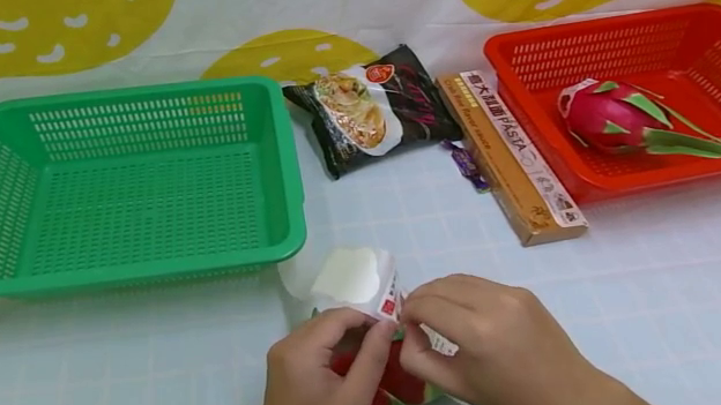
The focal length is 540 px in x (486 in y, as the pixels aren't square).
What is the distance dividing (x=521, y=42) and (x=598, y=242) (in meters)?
0.286

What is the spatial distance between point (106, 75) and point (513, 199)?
52.3 centimetres

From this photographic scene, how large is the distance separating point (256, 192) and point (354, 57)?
0.820ft

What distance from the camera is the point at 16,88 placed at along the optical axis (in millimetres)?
605

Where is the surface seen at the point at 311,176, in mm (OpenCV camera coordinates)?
(-62, -37, 673)

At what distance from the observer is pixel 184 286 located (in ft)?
1.899

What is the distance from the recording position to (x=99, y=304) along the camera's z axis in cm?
55.6

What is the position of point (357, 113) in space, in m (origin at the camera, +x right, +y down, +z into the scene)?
(-0.004, -0.125, 0.672)

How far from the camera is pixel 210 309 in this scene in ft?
1.864

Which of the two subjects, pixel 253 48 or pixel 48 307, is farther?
pixel 253 48

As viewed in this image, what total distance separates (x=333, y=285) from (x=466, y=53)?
0.493 m

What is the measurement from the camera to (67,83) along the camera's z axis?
0.632 metres

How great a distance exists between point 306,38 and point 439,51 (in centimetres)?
19.1

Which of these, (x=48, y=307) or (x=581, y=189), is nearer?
(x=48, y=307)

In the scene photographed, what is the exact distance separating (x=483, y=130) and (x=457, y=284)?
0.384m

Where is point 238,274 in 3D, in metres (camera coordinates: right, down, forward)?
(-0.133, 0.086, 0.587)

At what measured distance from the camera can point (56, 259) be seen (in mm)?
575

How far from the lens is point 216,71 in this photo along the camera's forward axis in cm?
66.5

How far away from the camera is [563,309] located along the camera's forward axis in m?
0.594

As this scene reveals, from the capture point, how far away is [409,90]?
690 millimetres
